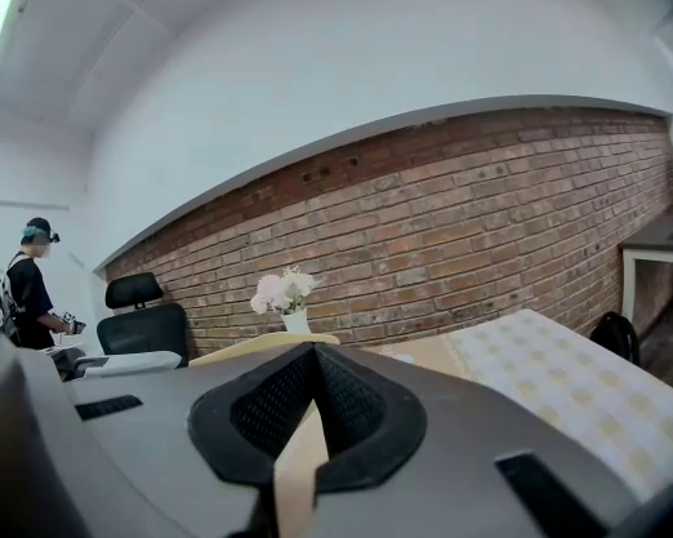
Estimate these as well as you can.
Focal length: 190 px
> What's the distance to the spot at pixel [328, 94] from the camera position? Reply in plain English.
The spot at pixel [328, 94] has a depth from the camera of 20.6 in.
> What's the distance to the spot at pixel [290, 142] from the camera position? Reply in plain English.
The spot at pixel [290, 142] has a depth from the camera of 22.6 in.
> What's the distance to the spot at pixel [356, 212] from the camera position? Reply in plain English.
The spot at pixel [356, 212] has a depth from the camera of 27.6 in.
